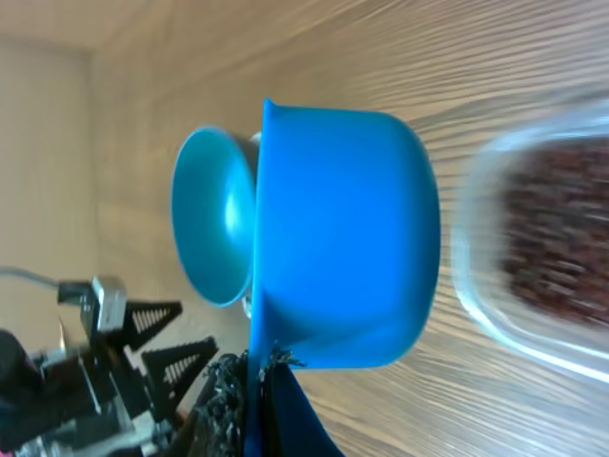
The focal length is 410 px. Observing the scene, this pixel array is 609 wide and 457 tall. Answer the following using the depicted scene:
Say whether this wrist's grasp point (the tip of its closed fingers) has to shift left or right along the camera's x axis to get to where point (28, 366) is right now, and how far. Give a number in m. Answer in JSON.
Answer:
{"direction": "left", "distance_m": 0.216}

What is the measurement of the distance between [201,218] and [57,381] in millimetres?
212

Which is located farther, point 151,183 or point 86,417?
point 151,183

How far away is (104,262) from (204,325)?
21.14 inches

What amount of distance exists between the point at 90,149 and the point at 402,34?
948 millimetres

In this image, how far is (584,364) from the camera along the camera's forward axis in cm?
26.2

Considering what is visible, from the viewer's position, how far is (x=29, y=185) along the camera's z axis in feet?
3.10

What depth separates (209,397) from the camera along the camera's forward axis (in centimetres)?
6.9

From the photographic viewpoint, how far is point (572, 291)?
0.26m

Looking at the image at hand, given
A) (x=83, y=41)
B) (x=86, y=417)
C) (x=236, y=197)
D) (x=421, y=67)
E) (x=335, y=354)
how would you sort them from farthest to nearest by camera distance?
1. (x=83, y=41)
2. (x=236, y=197)
3. (x=86, y=417)
4. (x=421, y=67)
5. (x=335, y=354)

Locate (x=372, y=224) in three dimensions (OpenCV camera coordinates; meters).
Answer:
(0.016, -0.001, 0.099)

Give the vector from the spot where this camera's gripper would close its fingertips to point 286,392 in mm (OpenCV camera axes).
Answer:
(7, -5, -22)

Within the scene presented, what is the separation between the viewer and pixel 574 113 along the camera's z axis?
25.5cm

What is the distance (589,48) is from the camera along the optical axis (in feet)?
0.81

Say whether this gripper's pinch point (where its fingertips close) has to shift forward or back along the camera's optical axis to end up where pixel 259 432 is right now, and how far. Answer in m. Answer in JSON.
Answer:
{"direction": "back", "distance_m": 0.022}

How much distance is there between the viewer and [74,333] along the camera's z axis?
1.08 meters

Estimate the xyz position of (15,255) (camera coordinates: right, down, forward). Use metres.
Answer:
(-0.718, 0.068, 0.952)

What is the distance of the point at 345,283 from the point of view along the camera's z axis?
3.82 inches

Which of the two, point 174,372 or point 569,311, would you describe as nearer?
point 569,311

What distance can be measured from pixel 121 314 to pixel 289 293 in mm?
332

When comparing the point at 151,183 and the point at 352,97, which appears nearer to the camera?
the point at 352,97

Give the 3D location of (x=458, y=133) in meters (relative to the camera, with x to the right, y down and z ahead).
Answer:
(0.110, -0.068, 0.307)

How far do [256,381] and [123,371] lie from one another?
0.34 meters

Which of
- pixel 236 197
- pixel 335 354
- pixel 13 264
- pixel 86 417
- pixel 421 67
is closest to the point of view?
pixel 335 354

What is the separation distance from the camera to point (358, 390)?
0.40m

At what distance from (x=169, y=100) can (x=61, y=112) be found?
49.3 centimetres

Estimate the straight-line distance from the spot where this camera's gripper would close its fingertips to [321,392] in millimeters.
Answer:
374
